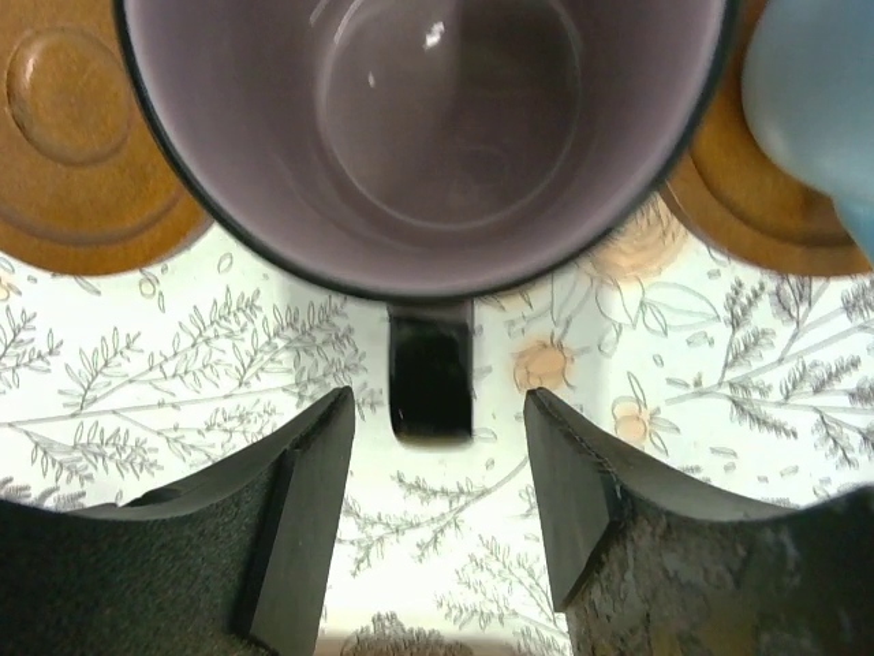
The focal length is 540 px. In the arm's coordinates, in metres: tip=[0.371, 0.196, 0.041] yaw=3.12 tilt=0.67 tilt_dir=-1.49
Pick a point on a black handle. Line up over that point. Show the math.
Black handle: at (433, 371)
Where the gripper would land: (448, 367)
Gap right in the image ≈ 0.004 m
Gap up in the image ≈ 0.023 m
Image right, in the arm's axes = (cos(yaw), sin(yaw)) = (cos(3.12), sin(3.12)) = (-1.000, 0.022)
Image up, in the arm's axes = (-sin(yaw), cos(yaw)) = (-0.022, -1.000)
Move = gap right × image right + gap up × image up = 0.004 × (-1.000, 0.022) + 0.023 × (-0.022, -1.000) = (-0.005, -0.023) m
Target = tip + move = (0.371, 0.196) + (-0.005, -0.023) = (0.366, 0.173) m
Distance to move = √((-0.005)² + (-0.023)²) = 0.024 m
Lined up before moving (within 0.02 m)? 0.024 ≥ 0.02, so no
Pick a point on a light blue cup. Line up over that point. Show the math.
Light blue cup: at (820, 96)
Where the gripper would land: (448, 367)
Gap right in the image ≈ 0.079 m
Gap up in the image ≈ 0.074 m
Image right, in the arm's axes = (cos(yaw), sin(yaw)) = (cos(3.12), sin(3.12)) = (-1.000, 0.022)
Image up, in the arm's axes = (-sin(yaw), cos(yaw)) = (-0.022, -1.000)
Move = gap right × image right + gap up × image up = 0.079 × (-1.000, 0.022) + 0.074 × (-0.022, -1.000) = (-0.081, -0.072) m
Target = tip + move = (0.371, 0.196) + (-0.081, -0.072) = (0.290, 0.124) m
Distance to move = √((-0.081)² + (-0.072)²) = 0.108 m
Lined up before moving (within 0.02 m)? 0.108 ≥ 0.02, so no
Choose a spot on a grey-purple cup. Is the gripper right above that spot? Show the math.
Grey-purple cup: at (425, 123)
Where the gripper would land: (448, 367)
Gap right in the image ≈ -0.007 m
Gap up in the image ≈ 0.077 m
Image right, in the arm's axes = (cos(yaw), sin(yaw)) = (cos(3.12), sin(3.12)) = (-1.000, 0.022)
Image up, in the arm's axes = (-sin(yaw), cos(yaw)) = (-0.022, -1.000)
Move = gap right × image right + gap up × image up = -0.007 × (-1.000, 0.022) + 0.077 × (-0.022, -1.000) = (0.005, -0.077) m
Target = tip + move = (0.371, 0.196) + (0.005, -0.077) = (0.376, 0.119) m
Distance to move = √(0.005² + (-0.077)²) = 0.077 m
Lined up (within 0.02 m)? 0.077 ≥ 0.02, so no
